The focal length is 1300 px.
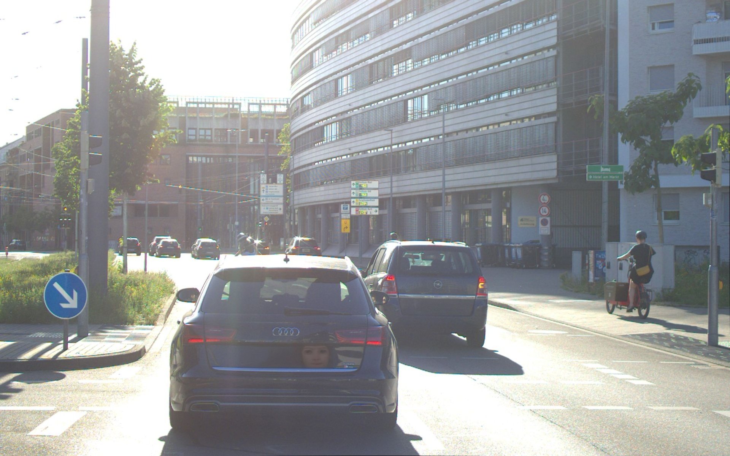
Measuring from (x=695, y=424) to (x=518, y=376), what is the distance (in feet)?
16.5

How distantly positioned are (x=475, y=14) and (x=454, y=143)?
538 inches

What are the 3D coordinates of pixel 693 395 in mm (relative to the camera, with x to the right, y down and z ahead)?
(3839, 1988, 15112)

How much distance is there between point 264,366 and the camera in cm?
943

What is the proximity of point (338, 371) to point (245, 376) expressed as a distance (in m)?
0.68

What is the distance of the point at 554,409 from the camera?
13.1 m

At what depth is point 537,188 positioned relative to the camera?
6734 cm

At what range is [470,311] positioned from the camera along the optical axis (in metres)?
19.1

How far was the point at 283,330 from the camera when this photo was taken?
9.42 meters

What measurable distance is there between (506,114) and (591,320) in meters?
42.0

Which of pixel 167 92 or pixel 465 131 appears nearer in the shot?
pixel 167 92

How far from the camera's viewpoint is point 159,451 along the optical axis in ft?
32.6

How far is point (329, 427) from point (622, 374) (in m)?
9.47

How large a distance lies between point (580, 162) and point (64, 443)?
184ft

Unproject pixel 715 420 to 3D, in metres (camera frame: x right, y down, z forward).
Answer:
(3.46, 1.92, 12.77)

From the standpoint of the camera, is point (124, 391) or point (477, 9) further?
point (477, 9)

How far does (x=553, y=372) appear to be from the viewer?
58.2ft

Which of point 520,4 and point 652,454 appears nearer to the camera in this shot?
point 652,454

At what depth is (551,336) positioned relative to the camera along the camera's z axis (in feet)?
83.5

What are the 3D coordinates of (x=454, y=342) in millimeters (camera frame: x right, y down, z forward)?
(1362, 1743, 19178)

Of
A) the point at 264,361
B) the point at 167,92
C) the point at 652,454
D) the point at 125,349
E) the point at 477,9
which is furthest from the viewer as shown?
the point at 477,9

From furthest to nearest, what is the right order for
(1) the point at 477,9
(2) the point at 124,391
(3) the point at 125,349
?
(1) the point at 477,9 > (3) the point at 125,349 > (2) the point at 124,391

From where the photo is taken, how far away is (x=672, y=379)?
1720cm
